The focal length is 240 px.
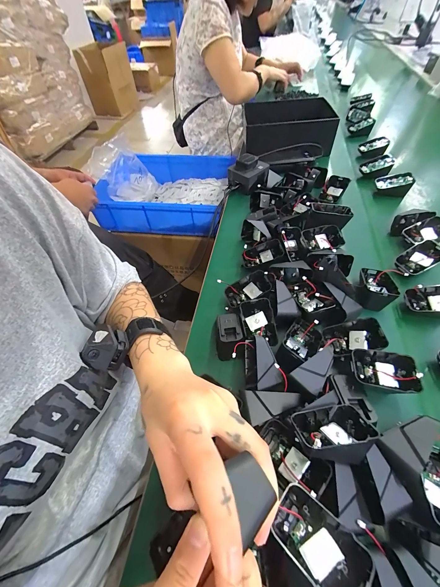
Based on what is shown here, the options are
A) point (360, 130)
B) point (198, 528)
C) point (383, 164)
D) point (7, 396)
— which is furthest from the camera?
point (360, 130)

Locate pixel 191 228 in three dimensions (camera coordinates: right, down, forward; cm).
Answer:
(-11.4, -25.8, 95.8)

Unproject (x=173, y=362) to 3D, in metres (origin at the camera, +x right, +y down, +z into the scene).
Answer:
(-0.048, 0.071, 0.247)

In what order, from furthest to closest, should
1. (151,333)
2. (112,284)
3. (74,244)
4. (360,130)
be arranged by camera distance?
(360,130) > (112,284) > (151,333) > (74,244)

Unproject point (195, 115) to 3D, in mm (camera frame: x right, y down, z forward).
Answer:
(-106, -776, 1049)

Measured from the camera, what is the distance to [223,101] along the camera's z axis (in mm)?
1046

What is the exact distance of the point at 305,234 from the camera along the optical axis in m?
0.422

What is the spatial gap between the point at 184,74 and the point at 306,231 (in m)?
0.989

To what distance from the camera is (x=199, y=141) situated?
1103 mm

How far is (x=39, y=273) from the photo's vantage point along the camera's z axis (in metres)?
0.204

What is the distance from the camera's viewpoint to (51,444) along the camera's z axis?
212 millimetres

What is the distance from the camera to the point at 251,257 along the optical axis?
1.391 feet

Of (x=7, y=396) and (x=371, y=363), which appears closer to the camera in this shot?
(x=7, y=396)

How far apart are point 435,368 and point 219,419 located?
13.02 inches

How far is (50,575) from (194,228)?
2.944 feet

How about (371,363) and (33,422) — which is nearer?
(33,422)

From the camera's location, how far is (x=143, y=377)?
0.229m

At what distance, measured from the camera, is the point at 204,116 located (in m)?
1.041

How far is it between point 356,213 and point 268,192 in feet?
0.785

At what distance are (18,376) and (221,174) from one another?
1.142m

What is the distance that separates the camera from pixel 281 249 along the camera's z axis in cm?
41.2

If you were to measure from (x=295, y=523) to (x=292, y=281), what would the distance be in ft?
0.973

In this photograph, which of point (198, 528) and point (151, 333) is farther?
point (151, 333)
